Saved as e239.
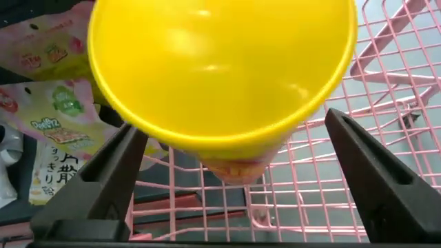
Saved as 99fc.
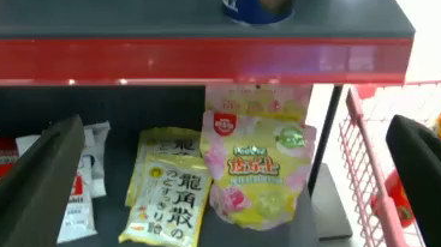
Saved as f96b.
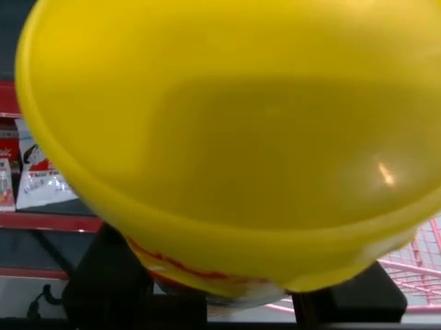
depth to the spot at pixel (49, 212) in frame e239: 65 mm
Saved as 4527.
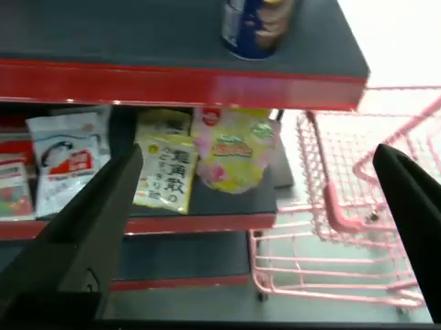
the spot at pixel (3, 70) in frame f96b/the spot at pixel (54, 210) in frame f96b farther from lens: the spot at pixel (54, 210) in frame f96b
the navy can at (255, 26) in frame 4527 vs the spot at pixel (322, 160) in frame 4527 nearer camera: the navy can at (255, 26) in frame 4527
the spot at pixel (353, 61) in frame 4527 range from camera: 332 mm
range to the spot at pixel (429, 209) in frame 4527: 86 mm
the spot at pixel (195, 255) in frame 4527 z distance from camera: 1014 mm
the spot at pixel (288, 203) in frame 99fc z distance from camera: 649 mm
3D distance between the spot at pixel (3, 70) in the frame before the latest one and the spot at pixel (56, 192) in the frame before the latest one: 415 mm
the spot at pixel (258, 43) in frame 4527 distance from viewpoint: 296 mm
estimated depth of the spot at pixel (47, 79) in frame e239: 308 mm
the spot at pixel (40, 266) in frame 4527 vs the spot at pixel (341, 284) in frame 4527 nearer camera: the spot at pixel (40, 266) in frame 4527
